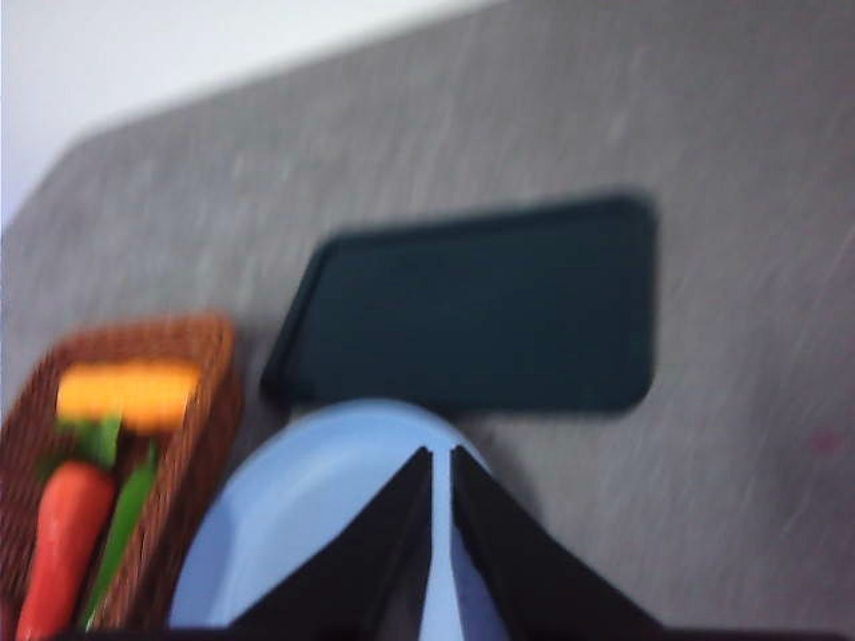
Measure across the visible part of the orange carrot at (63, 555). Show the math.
Physical size ≈ 3.4 cm
Endpoints: (35, 546), (87, 563)
Size in pixels = √((87 - 35)² + (563 - 546)²) = 55 px
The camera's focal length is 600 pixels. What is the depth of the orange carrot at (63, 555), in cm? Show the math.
Depth = focal length × physical size / size in pixels = 600 × 3.4 / 55 = 37.1 cm
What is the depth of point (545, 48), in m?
0.547
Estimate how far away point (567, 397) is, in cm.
33.0
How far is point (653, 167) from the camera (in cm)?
40.8
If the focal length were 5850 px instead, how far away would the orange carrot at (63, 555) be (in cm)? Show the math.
Depth = focal length × physical size / size in pixels = 5850 × 3.4 / 55 = 361.6 cm
